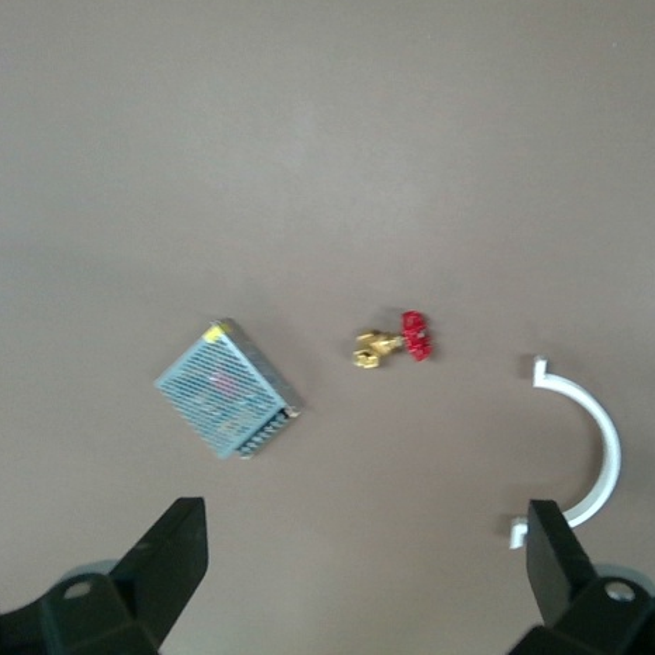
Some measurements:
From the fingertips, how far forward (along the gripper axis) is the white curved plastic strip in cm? 36.5
